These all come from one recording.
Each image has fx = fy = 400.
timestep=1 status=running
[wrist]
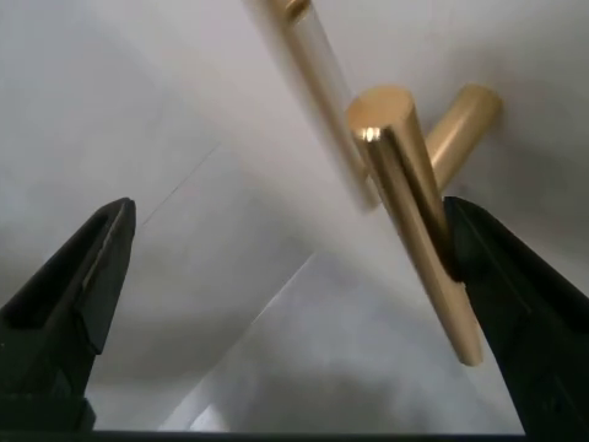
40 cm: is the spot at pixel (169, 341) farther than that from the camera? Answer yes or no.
Yes.
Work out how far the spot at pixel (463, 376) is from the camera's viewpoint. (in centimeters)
It's roughly 67.5 cm from the lens.
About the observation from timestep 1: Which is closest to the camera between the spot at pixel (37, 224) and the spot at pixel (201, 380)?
The spot at pixel (37, 224) is closer to the camera.
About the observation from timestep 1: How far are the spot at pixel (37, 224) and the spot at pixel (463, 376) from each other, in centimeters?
~67.6 cm
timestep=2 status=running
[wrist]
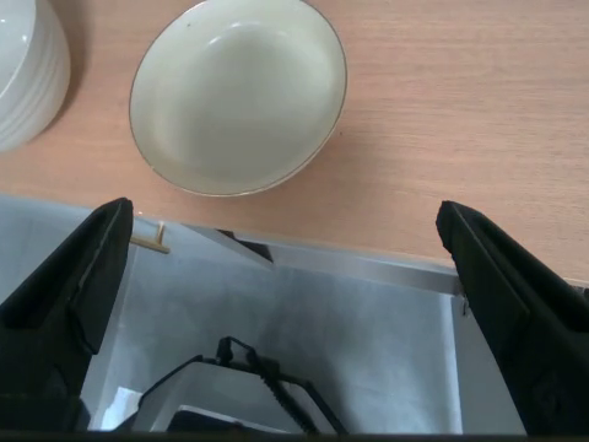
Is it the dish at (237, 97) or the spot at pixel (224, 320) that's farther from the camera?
The spot at pixel (224, 320) lies farther out.
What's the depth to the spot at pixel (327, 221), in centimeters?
22.4 cm, roughly.
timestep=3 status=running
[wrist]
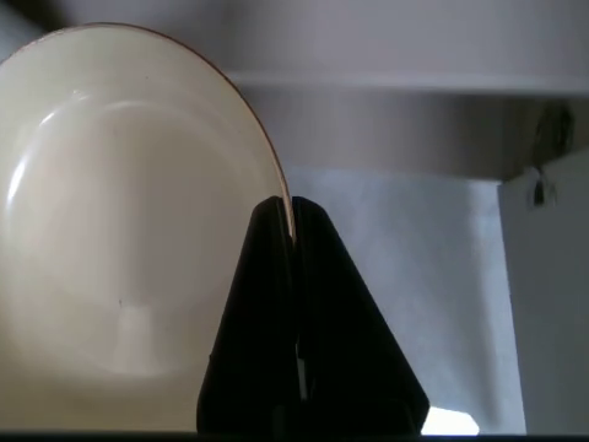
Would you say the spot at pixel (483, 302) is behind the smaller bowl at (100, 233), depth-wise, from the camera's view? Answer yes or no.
Yes.
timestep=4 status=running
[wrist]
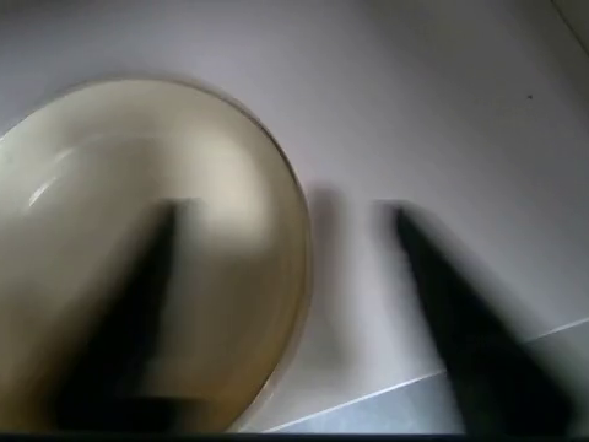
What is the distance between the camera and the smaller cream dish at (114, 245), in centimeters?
15.1 cm, roughly.
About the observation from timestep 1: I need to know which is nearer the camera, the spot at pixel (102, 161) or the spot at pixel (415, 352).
It's the spot at pixel (102, 161).
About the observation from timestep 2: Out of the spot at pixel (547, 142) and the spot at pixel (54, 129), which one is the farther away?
My answer is the spot at pixel (54, 129).
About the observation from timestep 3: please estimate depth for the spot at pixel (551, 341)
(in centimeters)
40.4 cm, roughly.
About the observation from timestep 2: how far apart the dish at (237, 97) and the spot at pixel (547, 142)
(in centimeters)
17.2 cm
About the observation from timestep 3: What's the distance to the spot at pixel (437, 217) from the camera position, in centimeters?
The depth is 65.5 cm.
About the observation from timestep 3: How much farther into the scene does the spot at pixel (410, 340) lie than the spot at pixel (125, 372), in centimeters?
Estimated 50.1 cm.
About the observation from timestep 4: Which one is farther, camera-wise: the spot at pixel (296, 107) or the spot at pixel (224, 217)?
The spot at pixel (296, 107) is the farther one.
